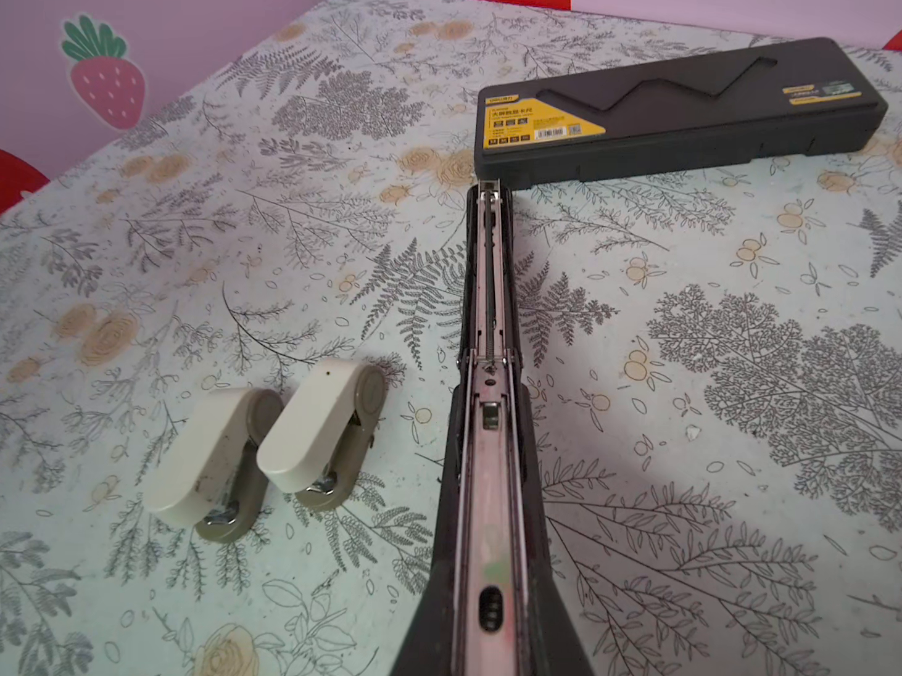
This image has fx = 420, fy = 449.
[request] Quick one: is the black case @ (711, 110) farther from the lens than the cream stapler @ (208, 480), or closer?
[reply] Farther
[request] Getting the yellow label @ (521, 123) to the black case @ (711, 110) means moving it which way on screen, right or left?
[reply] Right
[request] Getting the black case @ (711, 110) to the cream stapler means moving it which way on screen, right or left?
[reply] Left
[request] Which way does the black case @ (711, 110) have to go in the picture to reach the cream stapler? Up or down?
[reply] Down
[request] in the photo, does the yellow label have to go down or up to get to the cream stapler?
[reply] Down
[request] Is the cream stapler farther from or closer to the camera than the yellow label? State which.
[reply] Closer
